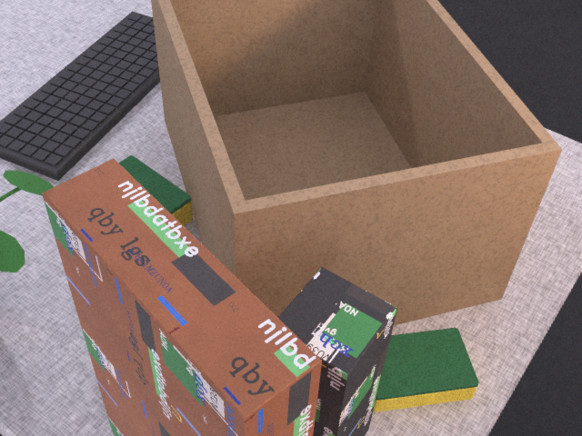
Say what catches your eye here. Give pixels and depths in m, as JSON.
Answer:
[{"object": "box", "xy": [173, 321], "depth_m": 0.394}, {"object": "sponge", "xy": [426, 371], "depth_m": 0.712}]

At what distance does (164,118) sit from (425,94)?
1.178 ft

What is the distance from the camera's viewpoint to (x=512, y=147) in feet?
2.326

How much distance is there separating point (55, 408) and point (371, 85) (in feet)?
1.955

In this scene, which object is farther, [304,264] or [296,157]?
[296,157]

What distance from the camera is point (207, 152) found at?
65.9 cm

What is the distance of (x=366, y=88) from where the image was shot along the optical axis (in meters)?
1.048

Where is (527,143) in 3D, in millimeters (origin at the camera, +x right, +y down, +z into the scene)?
(219, -69, 682)

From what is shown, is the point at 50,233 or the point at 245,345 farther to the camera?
the point at 50,233

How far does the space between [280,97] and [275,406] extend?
2.288ft

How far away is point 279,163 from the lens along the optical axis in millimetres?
949

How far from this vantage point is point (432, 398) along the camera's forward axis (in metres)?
0.710

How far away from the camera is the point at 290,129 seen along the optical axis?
0.996 metres

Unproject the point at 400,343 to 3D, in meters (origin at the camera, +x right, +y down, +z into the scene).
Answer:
(0.109, 0.125, 0.733)

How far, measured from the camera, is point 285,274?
66.2 cm

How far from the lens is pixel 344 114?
1021mm

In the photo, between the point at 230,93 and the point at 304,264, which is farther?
the point at 230,93

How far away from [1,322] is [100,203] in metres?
0.386
